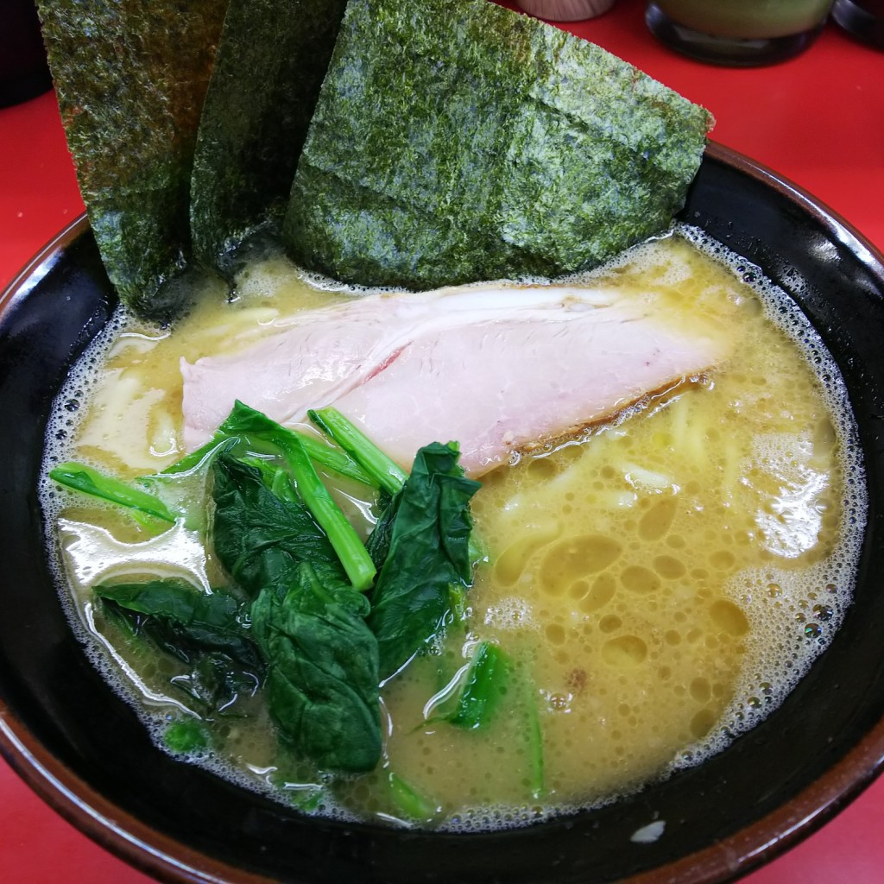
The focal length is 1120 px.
Operator: If I'm looking through this camera, how far away is the pale pink meat slice seen at (451,369)? Round it. Write numbers in words.
Robot: ten inches
Operator: Less than 19 inches from the camera: is that where the green vegetable in soup seen at (421,555) is? Reply YES or NO.
Robot: YES
Operator: From the camera, how far is the spot at (318,659)? Round it. Write numbers in words.
Robot: eight inches
Operator: From this vantage point, how far off is the spot at (672,491)? Round it. Write numbers in words.
Robot: nine inches
Operator: the depth at the spot at (869,314)? Round it. Write numbers in words.
Robot: nine inches
